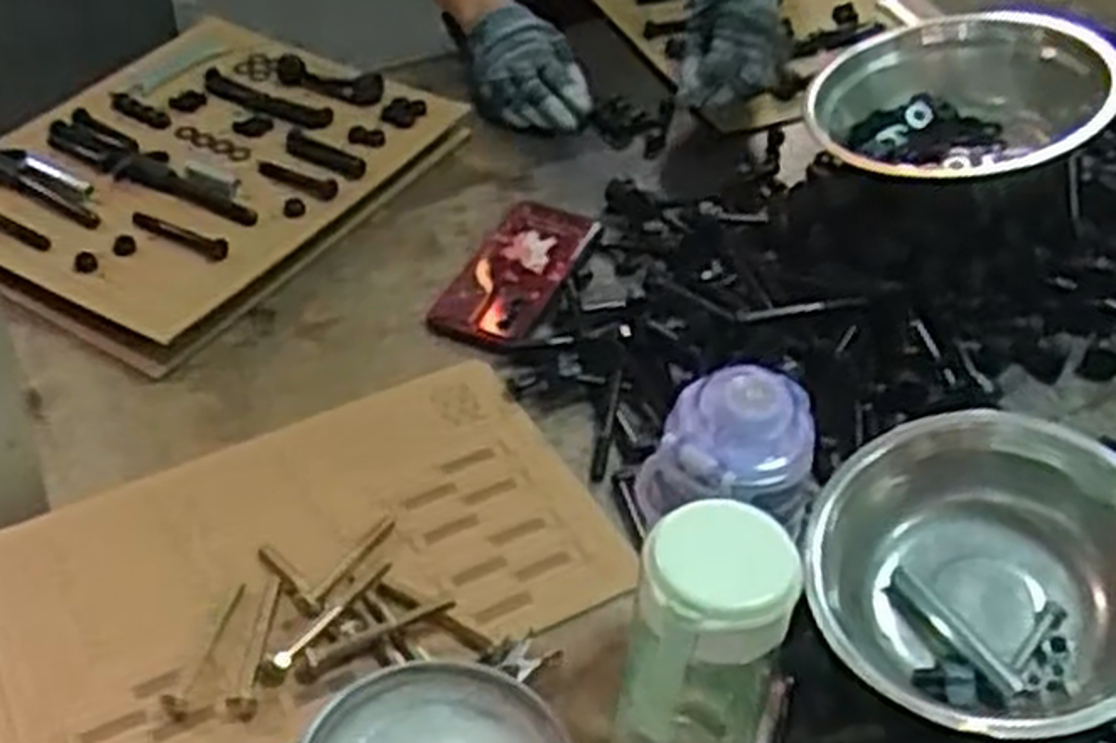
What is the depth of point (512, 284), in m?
0.97
